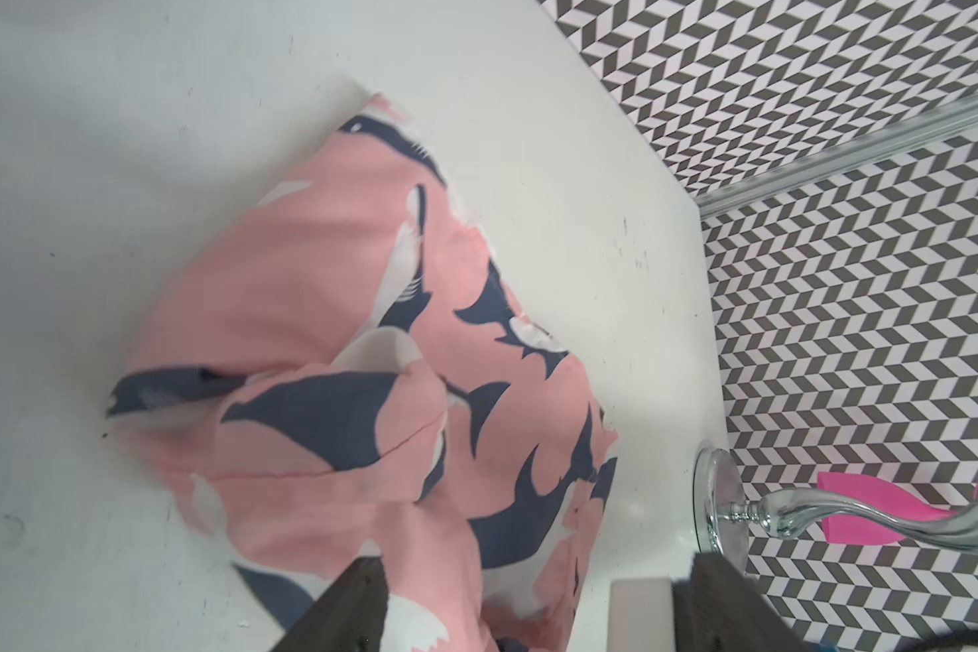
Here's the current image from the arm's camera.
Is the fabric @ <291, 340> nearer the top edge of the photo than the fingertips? yes
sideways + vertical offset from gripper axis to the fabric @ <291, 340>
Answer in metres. left by 0.076, then up by 0.003
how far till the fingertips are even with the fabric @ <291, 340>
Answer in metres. 0.075
